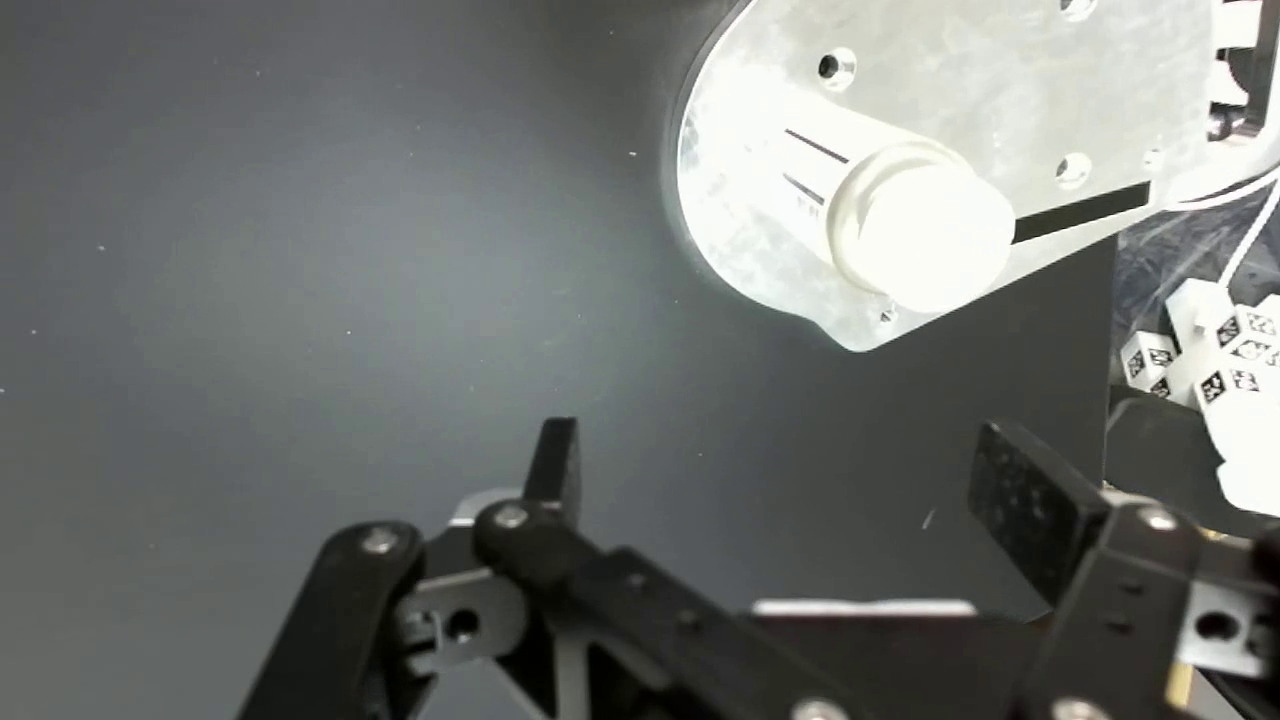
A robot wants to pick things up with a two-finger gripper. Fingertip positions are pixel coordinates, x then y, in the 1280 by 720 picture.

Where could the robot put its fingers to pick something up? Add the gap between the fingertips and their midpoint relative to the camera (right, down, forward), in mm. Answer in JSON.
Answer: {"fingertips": [[833, 310], [964, 114]], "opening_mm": 70, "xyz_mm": [79, -46, 230]}

